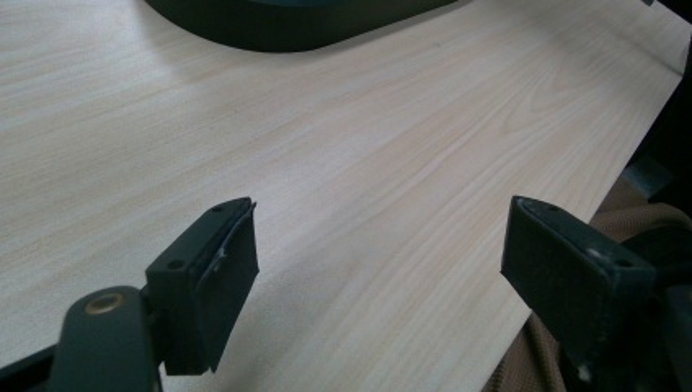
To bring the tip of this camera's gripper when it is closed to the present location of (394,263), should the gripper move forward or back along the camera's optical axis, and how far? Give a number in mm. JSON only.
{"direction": "forward", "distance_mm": 44}

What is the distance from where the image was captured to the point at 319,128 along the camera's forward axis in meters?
0.184

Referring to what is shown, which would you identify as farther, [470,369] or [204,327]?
[470,369]

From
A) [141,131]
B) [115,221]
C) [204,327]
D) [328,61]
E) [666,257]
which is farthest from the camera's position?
[666,257]

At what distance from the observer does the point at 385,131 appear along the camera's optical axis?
0.645ft

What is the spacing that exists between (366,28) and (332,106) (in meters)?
0.076

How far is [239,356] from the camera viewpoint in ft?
0.405

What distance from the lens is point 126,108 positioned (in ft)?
0.521

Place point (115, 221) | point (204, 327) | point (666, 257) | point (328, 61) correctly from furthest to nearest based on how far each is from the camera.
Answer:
point (666, 257) → point (328, 61) → point (115, 221) → point (204, 327)

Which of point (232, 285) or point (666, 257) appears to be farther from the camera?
point (666, 257)

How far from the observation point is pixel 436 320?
150mm

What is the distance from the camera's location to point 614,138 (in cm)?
25.7

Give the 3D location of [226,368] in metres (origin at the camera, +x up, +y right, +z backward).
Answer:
(-0.059, -0.041, -0.120)

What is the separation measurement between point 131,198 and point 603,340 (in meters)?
0.155

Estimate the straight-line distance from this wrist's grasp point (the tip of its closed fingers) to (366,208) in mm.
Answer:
55

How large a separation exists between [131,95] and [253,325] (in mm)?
119

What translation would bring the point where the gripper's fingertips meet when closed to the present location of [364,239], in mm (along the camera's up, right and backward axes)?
(-12, -1, -46)

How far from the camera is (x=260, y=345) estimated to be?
0.127m

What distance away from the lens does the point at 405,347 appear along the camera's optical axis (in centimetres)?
14.1

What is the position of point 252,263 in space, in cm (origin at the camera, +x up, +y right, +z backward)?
(-1.8, -2.5, -9.6)

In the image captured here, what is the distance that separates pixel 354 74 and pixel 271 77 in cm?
5.1

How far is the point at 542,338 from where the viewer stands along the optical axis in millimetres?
206

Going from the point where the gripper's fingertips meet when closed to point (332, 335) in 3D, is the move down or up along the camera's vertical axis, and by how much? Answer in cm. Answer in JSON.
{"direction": "down", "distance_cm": 4.6}

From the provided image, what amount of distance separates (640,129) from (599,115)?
38 millimetres

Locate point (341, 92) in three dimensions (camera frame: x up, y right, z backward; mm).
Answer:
(59, -3, -202)

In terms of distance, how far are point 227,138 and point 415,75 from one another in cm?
12.9

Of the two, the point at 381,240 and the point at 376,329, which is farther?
the point at 381,240
